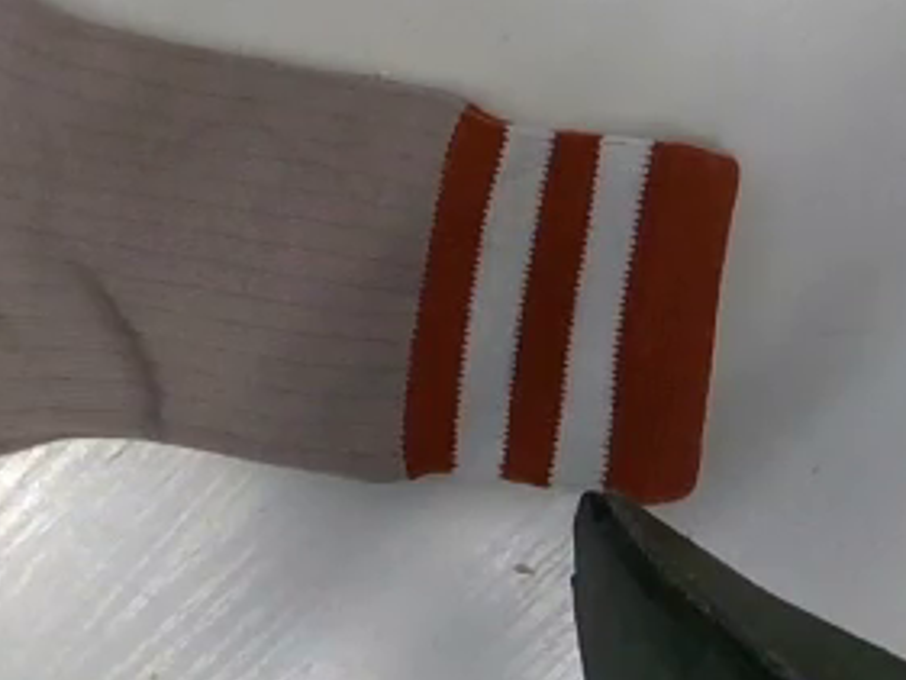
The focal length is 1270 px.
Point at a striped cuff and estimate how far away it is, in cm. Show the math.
Location: (575, 243)
Edge pixels: (545, 483), (592, 135)
Size in pixels = √((592 − 545)² + (483 − 135)²) = 351 px
Actual size ≈ 6.7 cm
Depth = focal length × actual size / size in pixels = 1270 × 6.7 / 351 = 24.2 cm
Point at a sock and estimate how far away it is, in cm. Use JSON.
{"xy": [11, 223], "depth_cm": 25.2}
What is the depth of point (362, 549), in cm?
25.9
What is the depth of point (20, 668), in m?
0.27
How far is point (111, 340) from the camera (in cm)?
25.2
